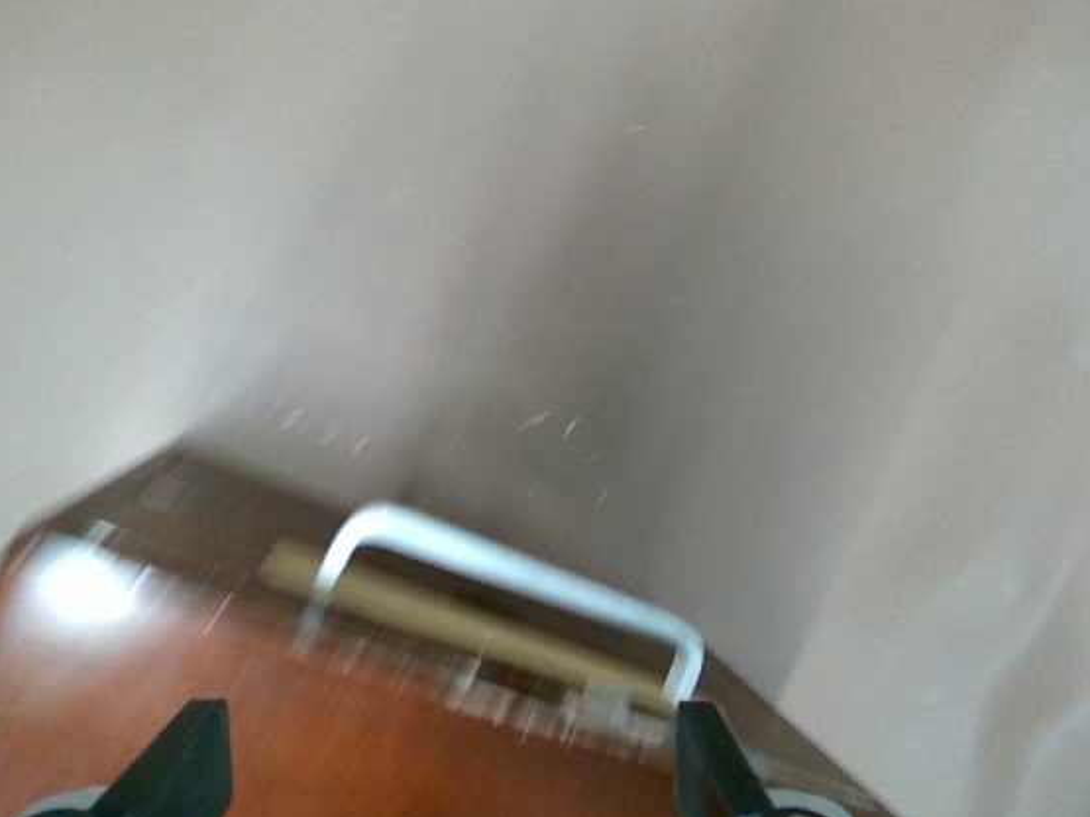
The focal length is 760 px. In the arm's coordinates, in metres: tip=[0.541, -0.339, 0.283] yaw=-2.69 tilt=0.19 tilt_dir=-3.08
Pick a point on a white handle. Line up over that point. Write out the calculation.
White handle: pixel (403, 531)
Where the gripper would land: (410, 532)
Error right in the picture ≈ -0.003 m
Error up in the picture ≈ 0.001 m
Picture right, in the arm's axes = (cos(yaw), sin(yaw)) = (cos(-2.69), sin(-2.69)) = (-0.900, -0.436)
Picture up, in the arm's axes = (-sin(yaw), cos(yaw)) = (0.436, -0.900)
Move = error right · picture right + error up · picture up = -0.003 · (-0.900, -0.436) + 0.001 · (0.436, -0.900) = (0.003, 0.000) m
Goal = tip + move = (0.541, -0.339) + (0.003, 0.000) = (0.544, -0.339) m
Length of the move = √(0.003² + 0.000²) = 0.003 m
Lined up before moving (within 0.02 m)? 0.003 < 0.02, so yes
